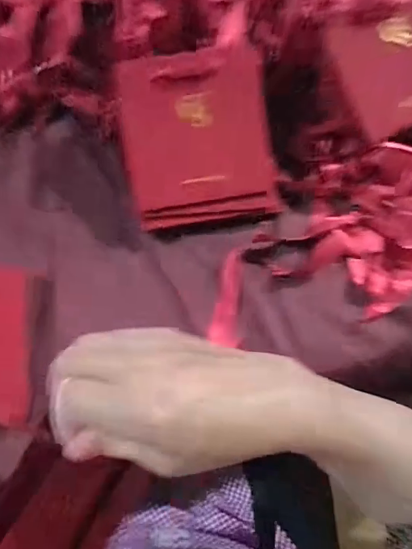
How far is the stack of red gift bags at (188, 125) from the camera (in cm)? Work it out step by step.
Endpoints: (184, 52), (207, 222)
Physical span ≈ 17.4 cm
Span in pixels = √((207 - 184)² + (222 - 52)²) = 172 px
Focal length ≈ 430 px
Distance = focal length × physical span / span in pixels = 430 × 17.4 / 172 = 43.5 cm
